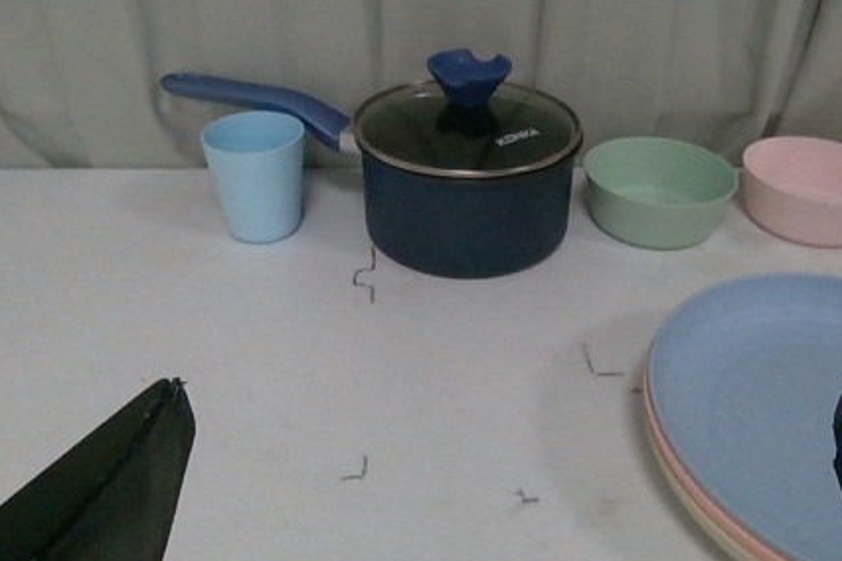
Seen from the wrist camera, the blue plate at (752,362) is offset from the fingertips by 19.0 cm to the right.
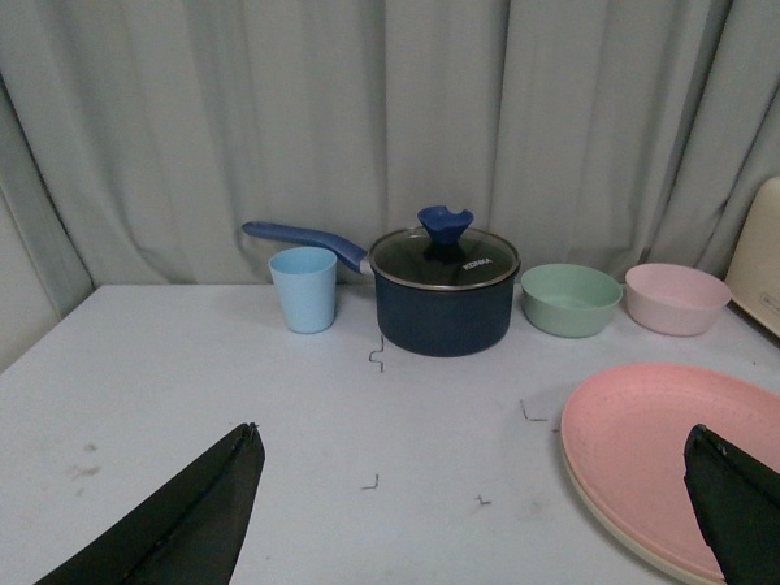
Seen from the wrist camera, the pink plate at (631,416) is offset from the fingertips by 19.0 cm to the right.
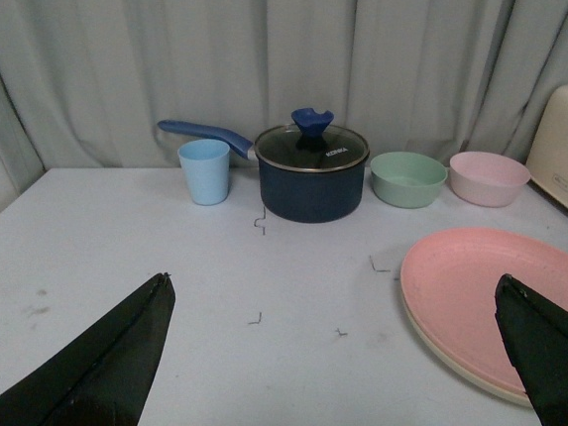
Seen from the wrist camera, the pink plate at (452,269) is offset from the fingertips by 18.5 cm to the right.
